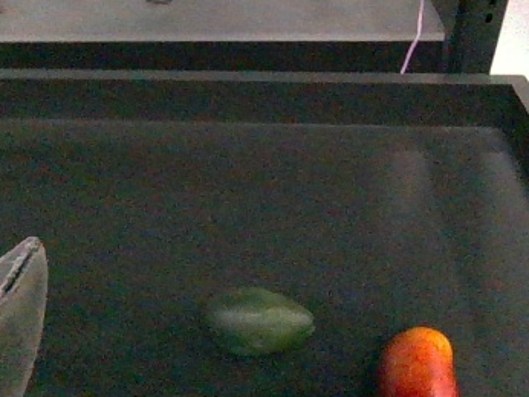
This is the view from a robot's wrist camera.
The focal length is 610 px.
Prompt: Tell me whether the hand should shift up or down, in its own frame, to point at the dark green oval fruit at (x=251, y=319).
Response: You'd move down.

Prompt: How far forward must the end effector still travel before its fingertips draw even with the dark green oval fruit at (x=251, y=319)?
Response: Estimated 29.6cm.

